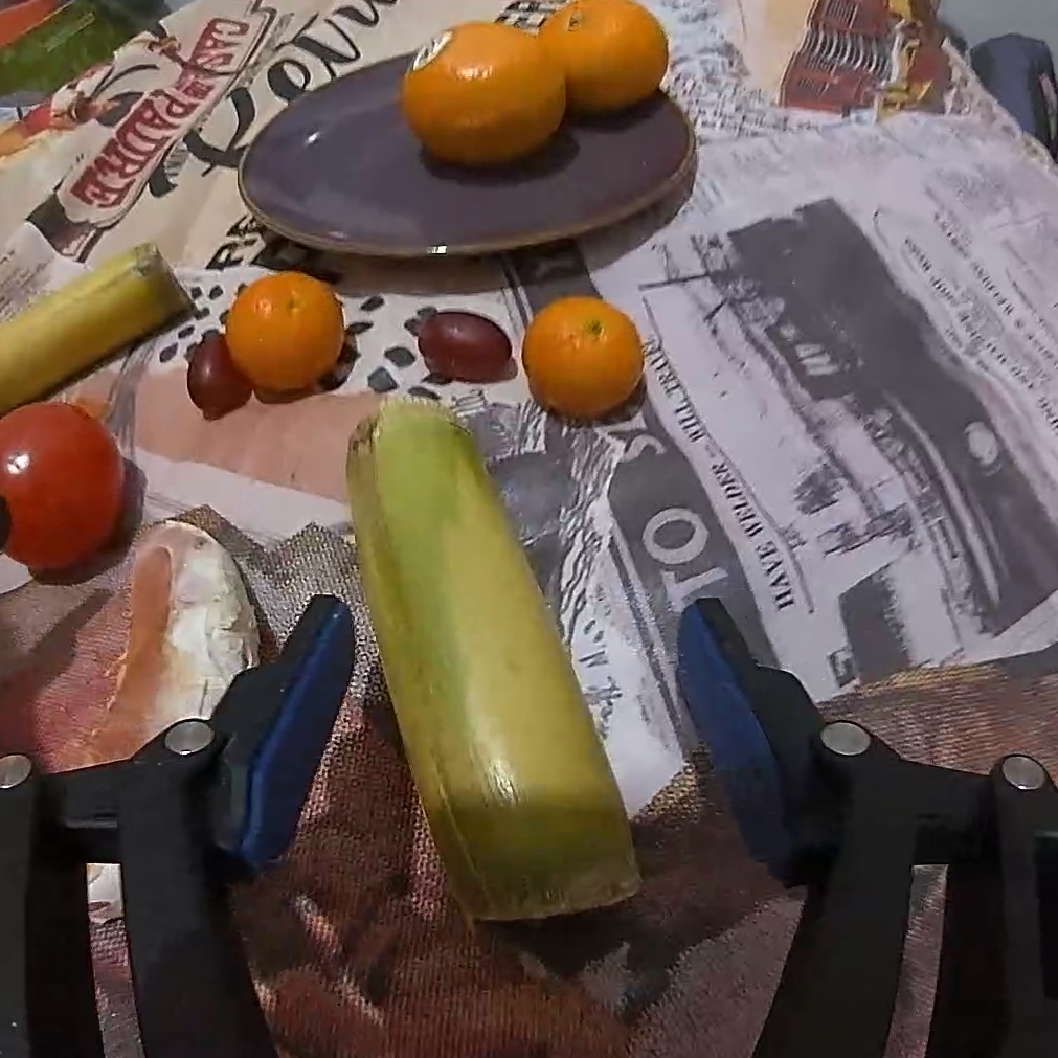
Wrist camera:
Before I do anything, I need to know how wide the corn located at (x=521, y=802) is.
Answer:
about 3.4 cm
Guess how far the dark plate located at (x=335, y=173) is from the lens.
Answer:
about 25.5 cm
